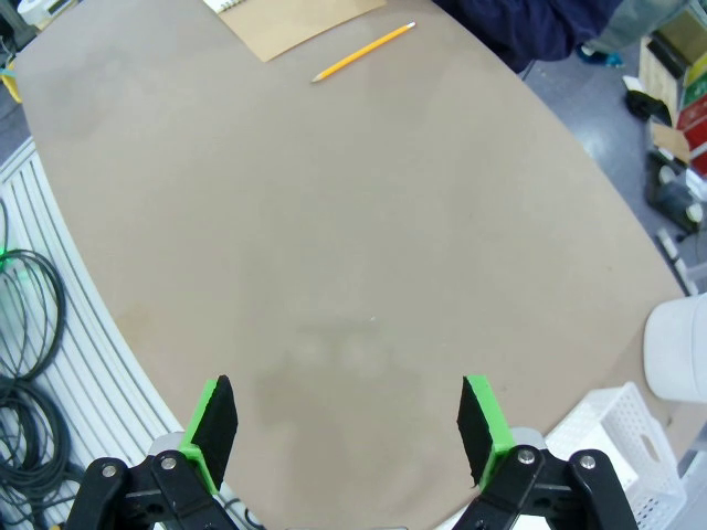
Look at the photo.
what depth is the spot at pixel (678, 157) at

About 137.4 centimetres.

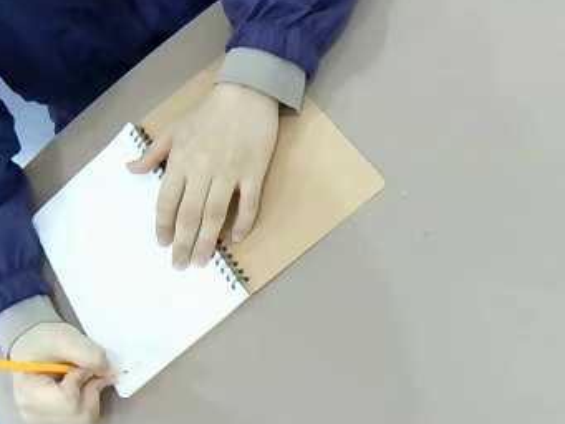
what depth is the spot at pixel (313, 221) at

About 47.3 centimetres.

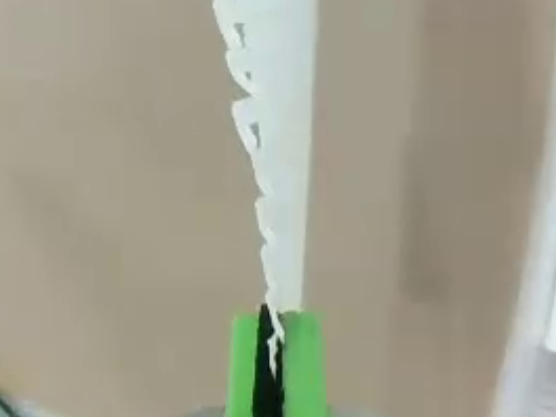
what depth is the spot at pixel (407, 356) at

About 40.4 centimetres.

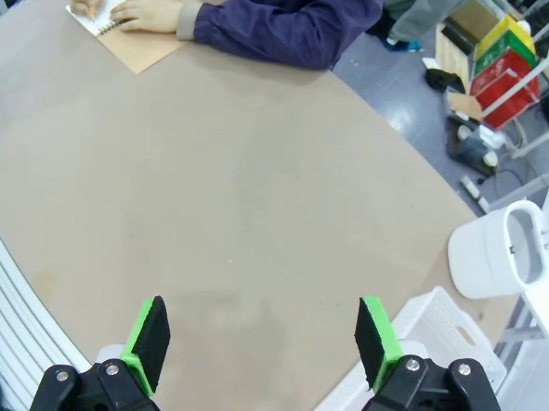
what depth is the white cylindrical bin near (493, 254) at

About 40.4 centimetres.

